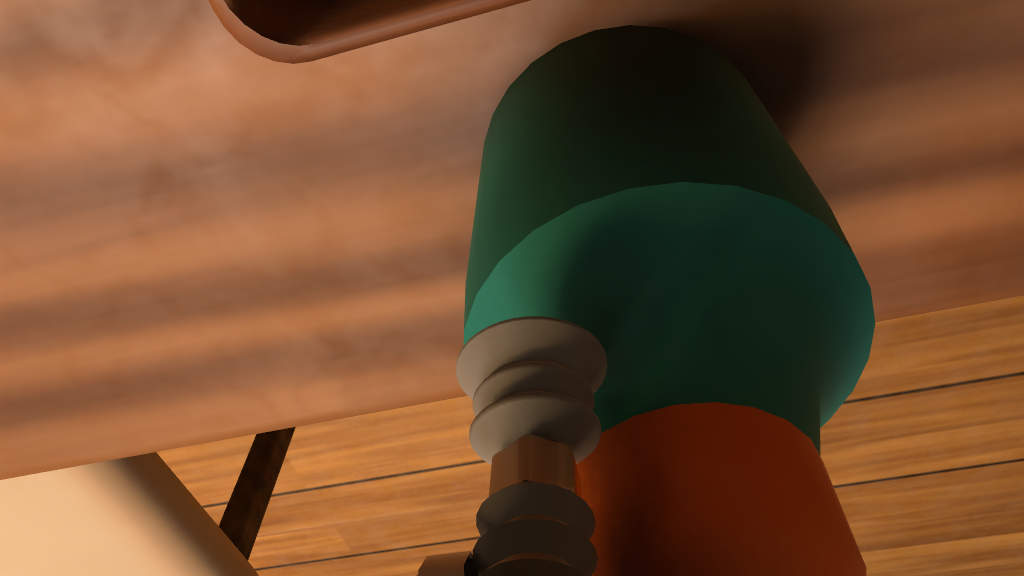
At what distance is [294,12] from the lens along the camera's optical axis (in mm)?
132

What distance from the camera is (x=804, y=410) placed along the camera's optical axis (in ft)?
0.405

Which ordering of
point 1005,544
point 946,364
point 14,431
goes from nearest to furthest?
point 14,431, point 946,364, point 1005,544

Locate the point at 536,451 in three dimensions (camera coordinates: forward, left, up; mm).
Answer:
(100, -3, -23)

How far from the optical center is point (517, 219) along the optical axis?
5.77 inches

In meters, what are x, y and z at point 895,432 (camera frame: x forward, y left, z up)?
(1.447, -0.773, -0.291)

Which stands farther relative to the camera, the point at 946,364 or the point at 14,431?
the point at 946,364

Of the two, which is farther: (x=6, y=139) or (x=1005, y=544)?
(x=1005, y=544)

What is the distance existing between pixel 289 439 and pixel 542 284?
1126mm

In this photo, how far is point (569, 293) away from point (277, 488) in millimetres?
1626

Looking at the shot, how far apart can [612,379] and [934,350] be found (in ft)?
4.643

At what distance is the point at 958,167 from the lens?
228mm

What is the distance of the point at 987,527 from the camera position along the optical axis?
5.320ft

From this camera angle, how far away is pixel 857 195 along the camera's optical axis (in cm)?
23.5

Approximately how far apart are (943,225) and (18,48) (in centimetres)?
29.6

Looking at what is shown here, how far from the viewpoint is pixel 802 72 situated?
211mm

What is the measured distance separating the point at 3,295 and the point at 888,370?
4.631 feet

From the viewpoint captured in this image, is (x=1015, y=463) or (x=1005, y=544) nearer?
(x=1015, y=463)

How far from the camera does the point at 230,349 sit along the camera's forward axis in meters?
0.282

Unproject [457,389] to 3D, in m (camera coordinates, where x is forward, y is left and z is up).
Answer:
(0.293, 0.022, -0.041)

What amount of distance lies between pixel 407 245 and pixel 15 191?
13.2cm

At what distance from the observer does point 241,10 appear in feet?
0.389

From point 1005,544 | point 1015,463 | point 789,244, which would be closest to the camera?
point 789,244
